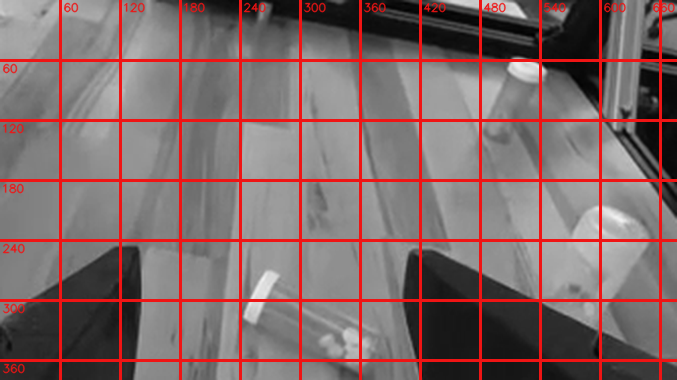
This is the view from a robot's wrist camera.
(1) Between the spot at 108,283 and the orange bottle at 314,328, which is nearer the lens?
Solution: Should be the spot at 108,283.
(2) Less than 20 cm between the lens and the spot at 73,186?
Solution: Nope
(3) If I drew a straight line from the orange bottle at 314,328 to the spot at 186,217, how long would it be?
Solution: ~10.5 cm
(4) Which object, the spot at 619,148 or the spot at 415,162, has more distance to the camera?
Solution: Looks like the spot at 619,148.
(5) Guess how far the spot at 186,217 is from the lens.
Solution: Depth: 36.4 cm.
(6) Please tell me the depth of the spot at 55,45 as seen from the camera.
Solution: Roughly 47.4 cm.
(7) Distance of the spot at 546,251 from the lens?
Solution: Estimated at 43.1 cm.
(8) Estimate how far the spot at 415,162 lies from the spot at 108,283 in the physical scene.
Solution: Roughly 39.8 cm in a straight line.
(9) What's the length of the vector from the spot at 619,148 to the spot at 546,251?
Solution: They're about 18.9 cm apart.
